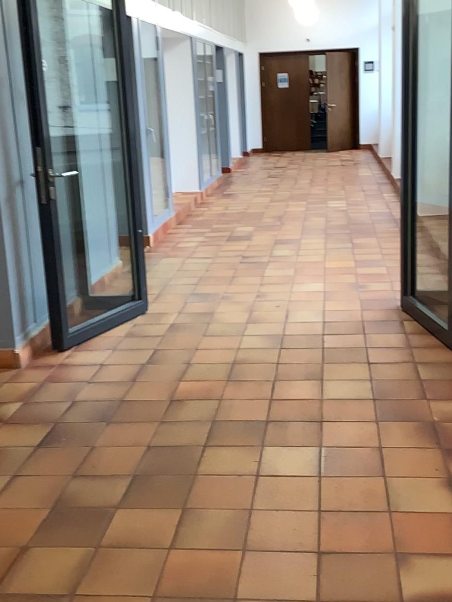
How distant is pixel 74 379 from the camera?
4.26 metres

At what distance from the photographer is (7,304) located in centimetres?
448

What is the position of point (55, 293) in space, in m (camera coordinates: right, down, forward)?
(-1.02, -0.05, 4.82)

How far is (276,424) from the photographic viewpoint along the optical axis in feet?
11.8

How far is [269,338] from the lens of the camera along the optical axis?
4729mm

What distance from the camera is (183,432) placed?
357cm

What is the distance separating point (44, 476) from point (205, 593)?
3.37 feet

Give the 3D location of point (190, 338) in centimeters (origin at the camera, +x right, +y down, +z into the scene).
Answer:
(-21, 22, 482)

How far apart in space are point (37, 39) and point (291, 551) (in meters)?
3.13

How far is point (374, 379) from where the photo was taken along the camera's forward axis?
4038 millimetres

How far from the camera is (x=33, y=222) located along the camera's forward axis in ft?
15.2

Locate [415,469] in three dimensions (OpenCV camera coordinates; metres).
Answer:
(0.74, 0.66, 3.13)

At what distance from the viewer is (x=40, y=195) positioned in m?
4.60

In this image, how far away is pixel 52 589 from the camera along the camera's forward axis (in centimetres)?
252
